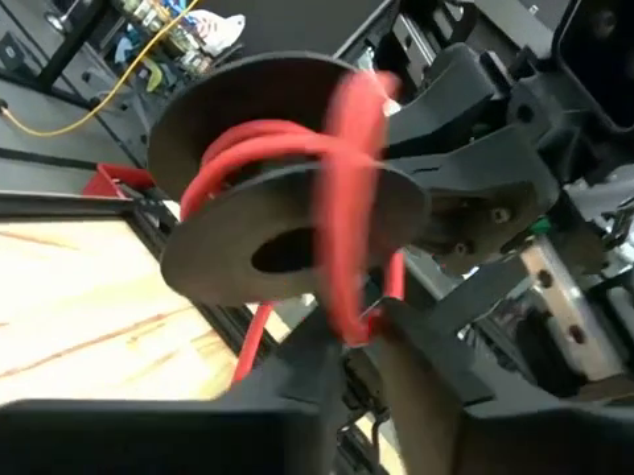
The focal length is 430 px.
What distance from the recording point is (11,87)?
226.9cm

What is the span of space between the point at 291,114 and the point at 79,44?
293.4 centimetres

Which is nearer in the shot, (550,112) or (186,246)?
(186,246)

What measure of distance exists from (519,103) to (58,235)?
17.57 inches

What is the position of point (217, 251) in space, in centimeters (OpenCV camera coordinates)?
(-2.2, 0.3, 9.5)

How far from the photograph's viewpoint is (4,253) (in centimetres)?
36.4

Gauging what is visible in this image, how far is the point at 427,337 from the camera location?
7.7 cm

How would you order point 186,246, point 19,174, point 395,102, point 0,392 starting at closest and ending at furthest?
point 186,246
point 395,102
point 0,392
point 19,174

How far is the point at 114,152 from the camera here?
105.59 inches

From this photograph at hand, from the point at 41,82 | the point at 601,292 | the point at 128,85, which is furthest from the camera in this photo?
the point at 128,85

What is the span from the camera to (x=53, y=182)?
1.94m

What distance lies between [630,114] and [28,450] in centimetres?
17.0

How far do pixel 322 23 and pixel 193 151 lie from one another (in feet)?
11.39

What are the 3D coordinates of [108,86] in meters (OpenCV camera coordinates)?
(-1.610, -1.168, 3.261)

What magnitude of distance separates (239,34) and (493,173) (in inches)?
136.21

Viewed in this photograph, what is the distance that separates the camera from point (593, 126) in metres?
0.14

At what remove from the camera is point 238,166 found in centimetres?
9.7

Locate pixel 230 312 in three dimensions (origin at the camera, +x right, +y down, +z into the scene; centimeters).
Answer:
(-11.5, 9.9, 56.4)

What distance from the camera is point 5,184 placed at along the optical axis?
5.541 feet

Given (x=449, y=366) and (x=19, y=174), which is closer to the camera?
(x=449, y=366)

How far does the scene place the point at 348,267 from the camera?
7.8cm

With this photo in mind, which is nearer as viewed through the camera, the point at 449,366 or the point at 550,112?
the point at 449,366

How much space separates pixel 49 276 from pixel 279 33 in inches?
128.29
